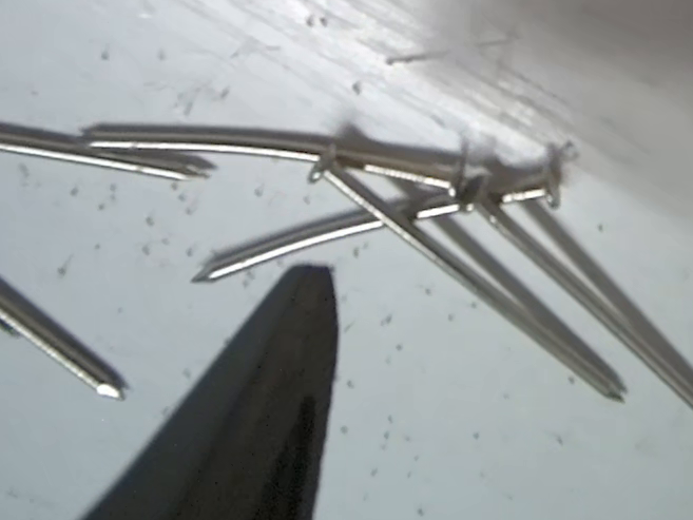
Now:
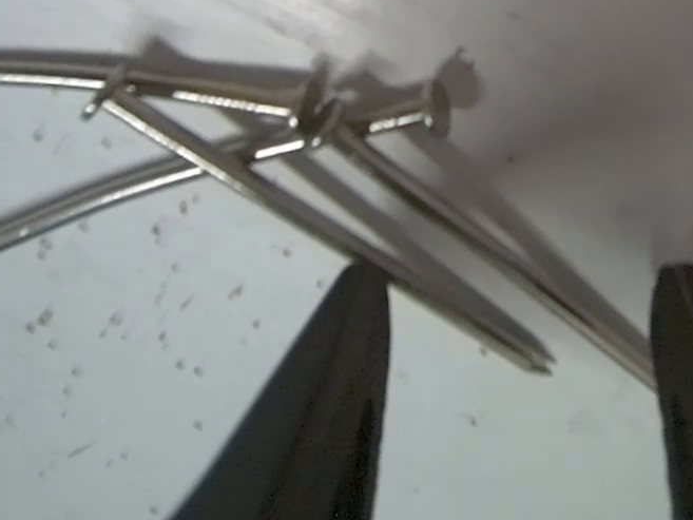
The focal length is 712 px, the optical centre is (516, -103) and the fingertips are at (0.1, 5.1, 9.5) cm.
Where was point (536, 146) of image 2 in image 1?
[620, 219]
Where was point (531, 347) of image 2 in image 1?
[609, 378]
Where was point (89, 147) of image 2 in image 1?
[293, 202]
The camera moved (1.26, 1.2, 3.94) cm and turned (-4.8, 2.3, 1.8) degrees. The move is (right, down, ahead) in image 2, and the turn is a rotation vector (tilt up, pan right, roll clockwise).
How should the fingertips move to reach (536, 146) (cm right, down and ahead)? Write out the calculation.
Same point in image 1: (620, 219)
Lens distortion: small
Corrected for the turn = (620, 219) rotated by (4.8, -2.3, -1.8) degrees = (597, 145)
Disparity in x = 597 - 536 = 61 px
Pixels from centre = 597 - 516 = 81 px
Depth = (focal length * move right - pixels from centre * move ahead) / disparity = (712 * 1.26 - 81 * 3.94) / 61 = (897.12 - 319.14) / 61 = 577.98 / 61 = 9.5 cm
Right of the camera ~ 0.3 cm
Down from the camera ~ 3.1 cm
From the fingertips = (right, down, depth) - fingertips = (0.3, 3.1, 9.5) - (0.1, 5.1, 9.5) = (0.2, -2.0, 0.0) cm
Is that point where the fingertips would close? maybe
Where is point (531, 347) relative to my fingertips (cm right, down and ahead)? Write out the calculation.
Same point in image 1: (609, 378)
Lens distortion: small
Corrected for the turn = (609, 378) rotated by (4.8, -2.3, -1.8) degrees = (589, 291)
Disparity in x = 589 - 531 = 58 px
Pixels from centre = 589 - 516 = 73 px
Depth = (focal length * move right - pixels from centre * move ahead) / disparity = (712 * 1.26 - 73 * 3.94) / 58 = (897.12 - 287.62) / 58 = 609.5 / 58 = 10.5 cm
Right of the camera ~ 0.2 cm
Down from the camera ~ 6.2 cm
From the fingertips = (right, down, depth) - fingertips = (0.2, 6.2, 10.5) - (0.1, 5.1, 9.5) = (0.1, 1.1, 1.0) cm
Is that point where the fingertips would close? maybe
